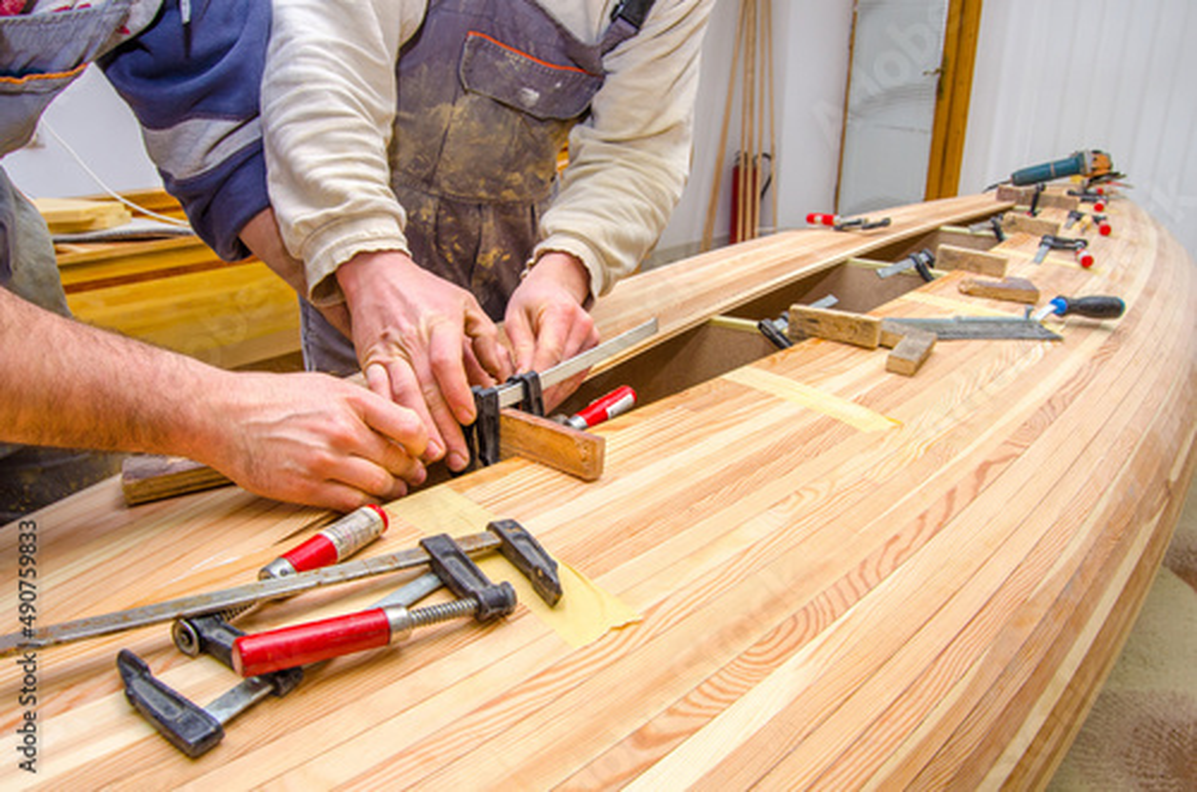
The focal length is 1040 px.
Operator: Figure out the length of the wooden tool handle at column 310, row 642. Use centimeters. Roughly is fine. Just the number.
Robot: 9
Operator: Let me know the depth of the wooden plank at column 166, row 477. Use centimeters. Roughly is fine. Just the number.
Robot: 82
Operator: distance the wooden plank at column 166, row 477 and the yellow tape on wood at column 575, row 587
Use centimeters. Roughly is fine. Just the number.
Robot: 35
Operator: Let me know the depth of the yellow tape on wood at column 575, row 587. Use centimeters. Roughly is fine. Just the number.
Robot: 71
